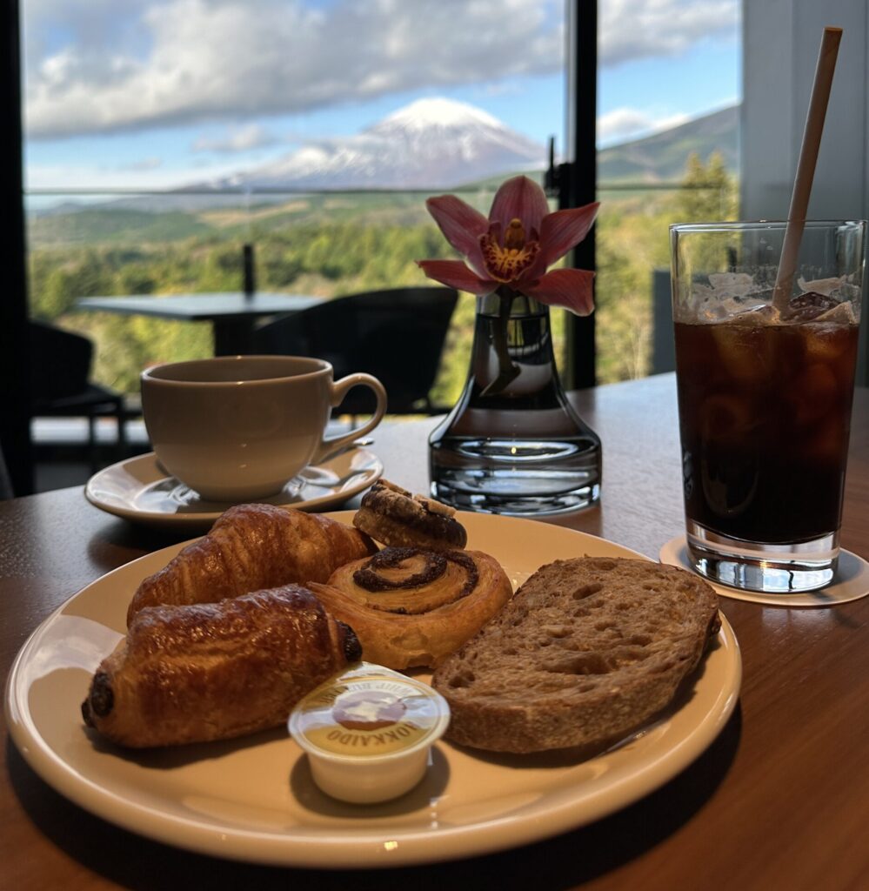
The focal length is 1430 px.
how far away is the paper straw located at 807,164 from the coffee cup located at 246,419
Use millimeters. Roughly is fine. Digits only.
=> 275
Nearer to camera: the paper straw, or the coffee cup?
=> paper straw
Can you tell me which is farther away, the iced coffee glass located at 764,398 or the chocolate danish pastry located at 216,667?
=> iced coffee glass
The chocolate danish pastry located at 216,667 to the bread crust located at 578,657, how far? Use millimeters. Roughly is fine. Digits only.
=> 120
So how far is pixel 2,570 from the iced coffee glass located at 764,398? Use millimeters. Roughly is fine. Digits only.
=> 327
Check whether the distance from the camera to the bread crust located at 578,657 exceeds 240 millimetres. True or false?
=> true
Based on this photo, what's the distance between pixel 501,371 and pixel 565,287? Use millimeters. Roughly is fine. Digits only.
=> 52
